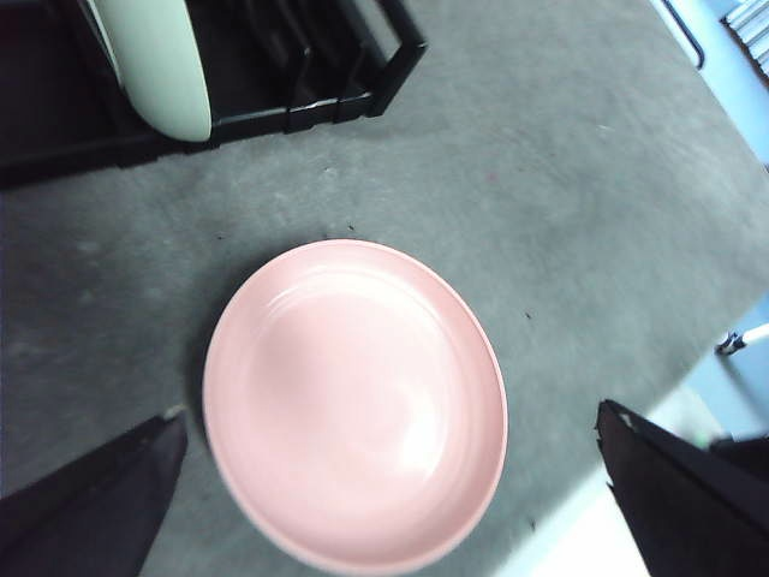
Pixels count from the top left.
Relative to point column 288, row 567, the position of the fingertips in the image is higher.
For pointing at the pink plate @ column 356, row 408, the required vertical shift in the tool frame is down.
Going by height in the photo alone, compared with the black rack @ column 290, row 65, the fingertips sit lower.
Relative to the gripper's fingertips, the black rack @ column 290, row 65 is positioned 7.2 cm to the left, 8.3 cm up and 30.0 cm forward.
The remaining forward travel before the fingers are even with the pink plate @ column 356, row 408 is 19.7 cm.
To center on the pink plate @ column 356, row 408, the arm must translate left.
